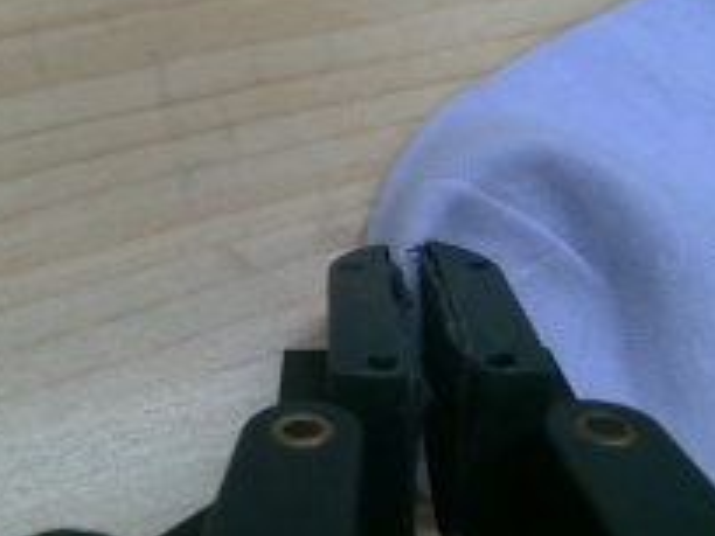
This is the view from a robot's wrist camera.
Q1. Judge whether the spot at (x=306, y=436) lies more than 32 mm away from the camera.
A1. yes

Q2. I want to know how far the spot at (x=506, y=520) is from the camera. [millimetres]
A2. around 78 mm

Q3. Need the camera-distance difference: the spot at (x=299, y=134) minus the spot at (x=43, y=359). [millimetres]
A3. around 20 mm

Q4. How much extra depth does the spot at (x=485, y=50) have over the spot at (x=61, y=313) (millimetres)?
A4. around 31 mm

Q5. need distance the spot at (x=299, y=134) to the spot at (x=61, y=313)
[millimetres]
A5. around 47 mm

